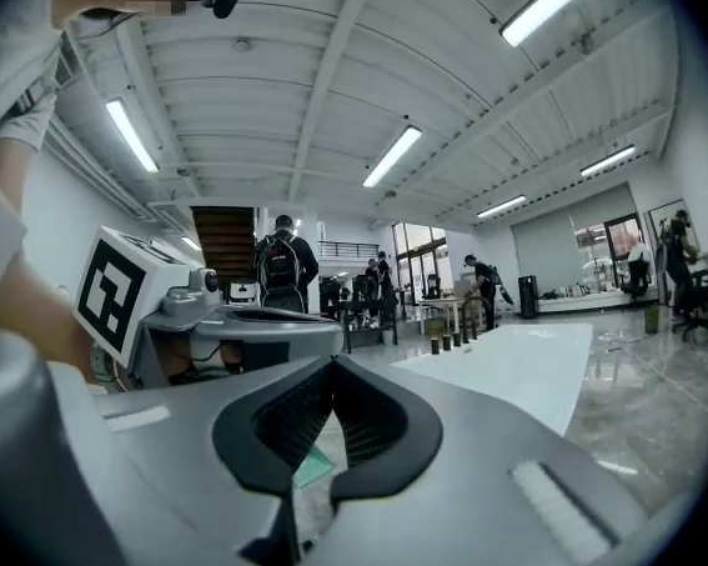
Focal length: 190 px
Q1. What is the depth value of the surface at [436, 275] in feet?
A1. approx. 16.9 feet

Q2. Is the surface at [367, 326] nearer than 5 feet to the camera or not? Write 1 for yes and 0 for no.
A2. 0

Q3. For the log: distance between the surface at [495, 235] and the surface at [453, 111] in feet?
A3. approx. 13.4 feet

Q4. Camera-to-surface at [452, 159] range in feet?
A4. approx. 7.2 feet

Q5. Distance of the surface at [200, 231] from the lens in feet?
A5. approx. 10.3 feet

